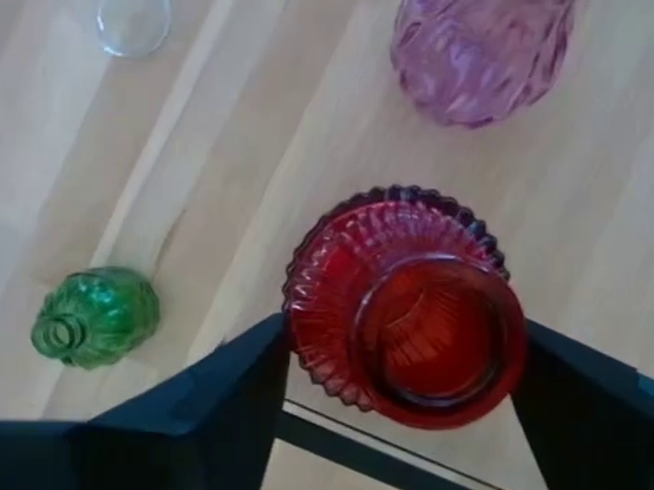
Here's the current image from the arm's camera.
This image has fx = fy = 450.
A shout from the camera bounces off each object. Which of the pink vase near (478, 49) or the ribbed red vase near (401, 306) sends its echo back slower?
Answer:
the pink vase
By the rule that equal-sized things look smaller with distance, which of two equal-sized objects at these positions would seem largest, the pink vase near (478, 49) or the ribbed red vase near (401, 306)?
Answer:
the ribbed red vase
